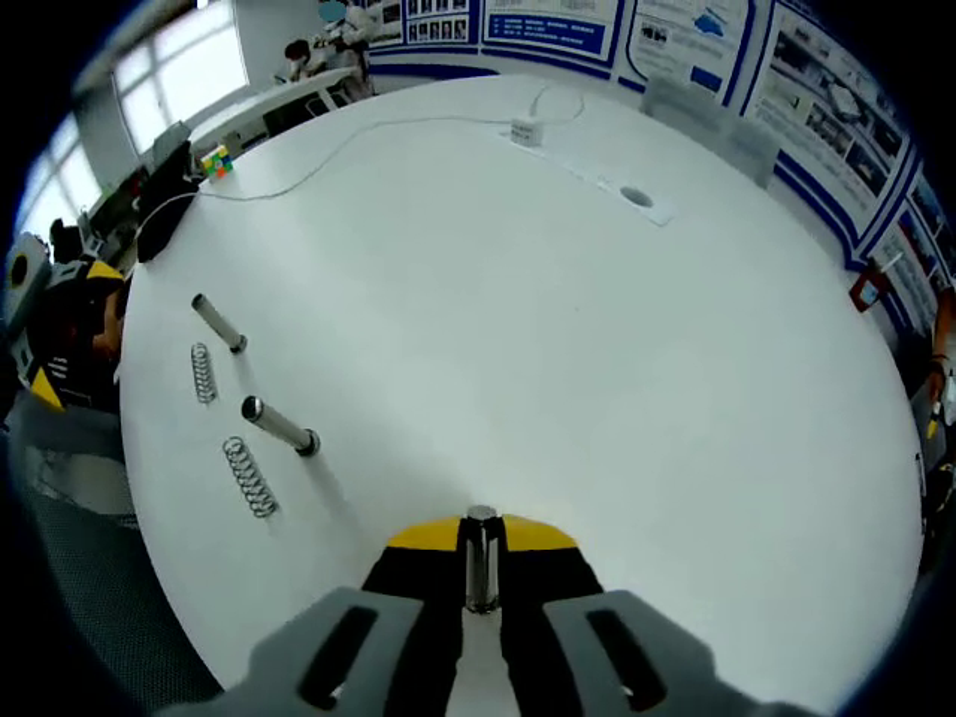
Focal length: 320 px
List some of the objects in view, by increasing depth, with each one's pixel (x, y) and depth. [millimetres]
1. metal coil spring: [259, 496]; 142 mm
2. white power adapter: [528, 132]; 315 mm

